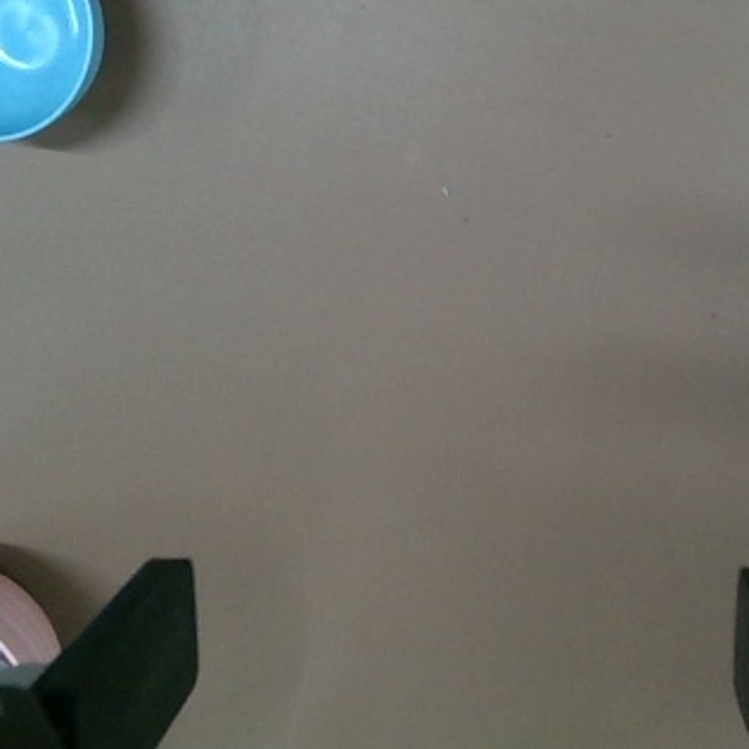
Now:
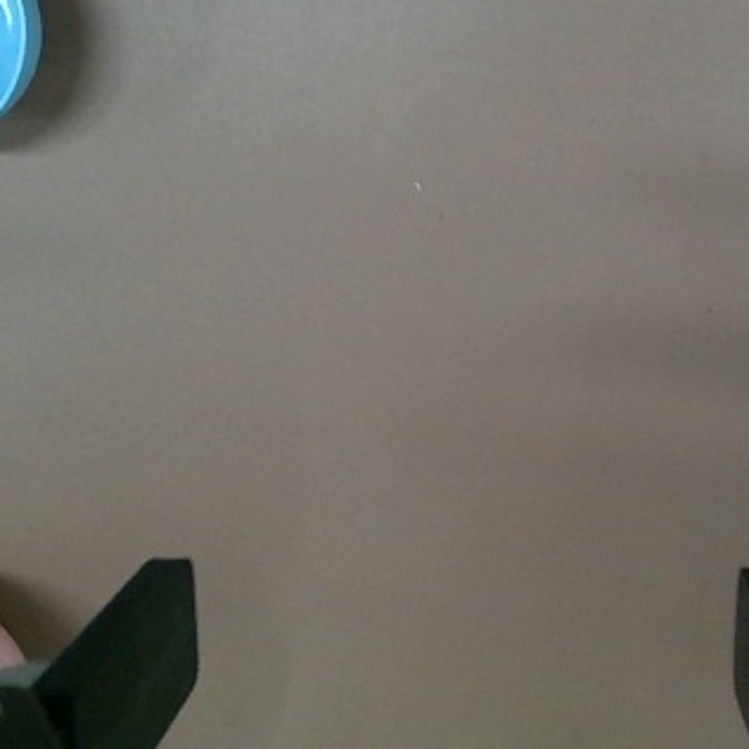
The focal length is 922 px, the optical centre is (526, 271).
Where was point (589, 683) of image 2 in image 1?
[591, 671]
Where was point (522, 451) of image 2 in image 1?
[534, 444]
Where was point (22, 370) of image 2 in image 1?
[65, 356]
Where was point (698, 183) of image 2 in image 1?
[705, 195]
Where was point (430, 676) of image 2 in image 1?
[439, 661]
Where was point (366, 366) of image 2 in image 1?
[390, 359]
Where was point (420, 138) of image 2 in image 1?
[449, 147]
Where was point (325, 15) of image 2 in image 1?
[365, 31]
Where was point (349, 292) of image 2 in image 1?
[377, 289]
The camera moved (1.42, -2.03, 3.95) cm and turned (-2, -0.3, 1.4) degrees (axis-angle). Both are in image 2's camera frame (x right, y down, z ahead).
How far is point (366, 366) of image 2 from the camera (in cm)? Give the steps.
Same point in image 1: (390, 359)
Lens distortion: small
With the camera's turn undone = (390, 359) rotated by (2, 0.3, -1.4) degrees = (397, 330)
Shift in y = 330 − 366 = -36 px
Pixels from centre = 330 − 271 = 59 px
Depth = (focal length × move down − pixels from centre × move ahead) ÷ shift = (922 × (-2.03) − 59 × 3.95) ÷ (-36) = (-1871.66 − 233.05) ÷ (-36) = -2104.71 ÷ (-36) = 58.5 cm
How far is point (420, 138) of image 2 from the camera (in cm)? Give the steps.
Same point in image 1: (449, 147)
Lens distortion: small
With the camera's turn undone = (449, 147) rotated by (2, 0.3, -1.4) degrees = (450, 116)
Shift in x = 450 − 420 = 30 px
Pixels from centre = 450 − 526 = -76 px
Depth = (focal length × move right − pixels from centre × move ahead) ÷ shift = (922 × 1.42 − (-76) × 3.95) ÷ 30 = (1309.24 − (-300.2)) ÷ 30 = 1609.44 ÷ 30 = 53.6 cm
